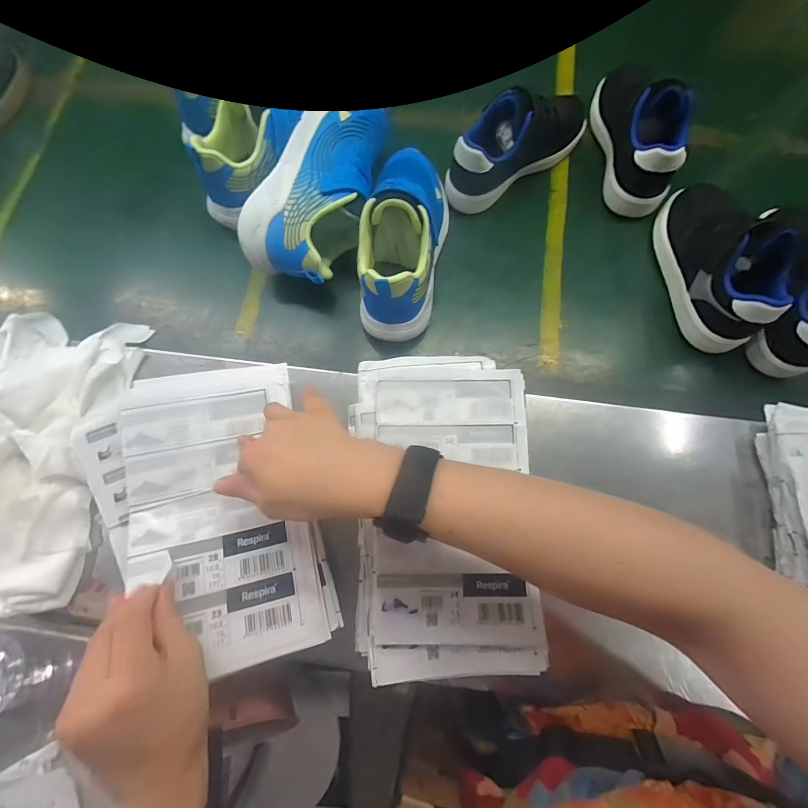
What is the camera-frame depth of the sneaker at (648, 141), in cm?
43.2
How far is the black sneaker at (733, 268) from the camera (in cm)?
38.5
